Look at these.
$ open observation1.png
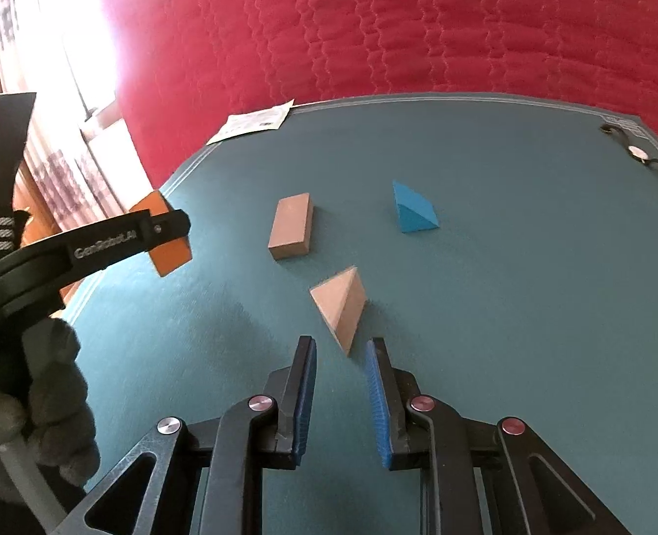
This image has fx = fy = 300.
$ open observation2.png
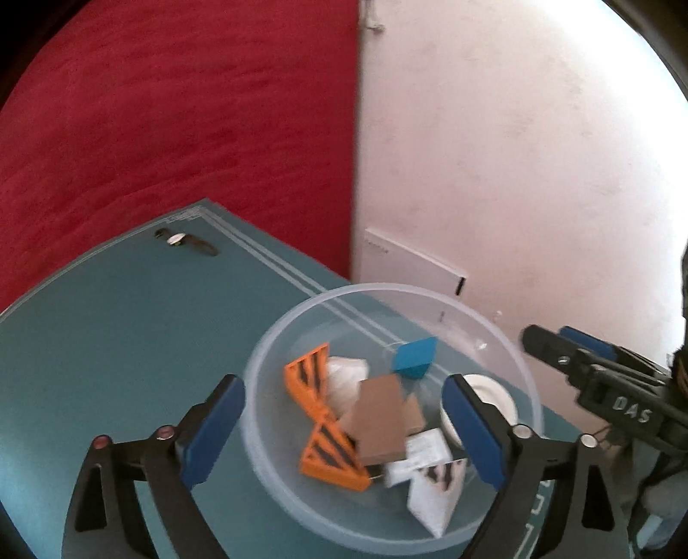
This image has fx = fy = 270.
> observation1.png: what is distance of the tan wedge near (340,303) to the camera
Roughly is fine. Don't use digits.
Fourteen centimetres
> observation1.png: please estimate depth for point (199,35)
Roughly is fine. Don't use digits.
Forty-four centimetres
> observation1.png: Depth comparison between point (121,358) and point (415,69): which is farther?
Point (415,69)
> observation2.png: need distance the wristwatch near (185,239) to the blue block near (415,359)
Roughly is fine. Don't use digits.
Thirty-seven centimetres
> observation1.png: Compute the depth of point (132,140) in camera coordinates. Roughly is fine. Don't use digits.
Seventy-one centimetres
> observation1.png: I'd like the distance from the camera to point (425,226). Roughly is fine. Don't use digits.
Twenty centimetres
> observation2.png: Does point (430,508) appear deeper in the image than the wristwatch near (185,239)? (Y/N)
N
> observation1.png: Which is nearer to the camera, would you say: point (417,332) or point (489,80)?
Point (417,332)
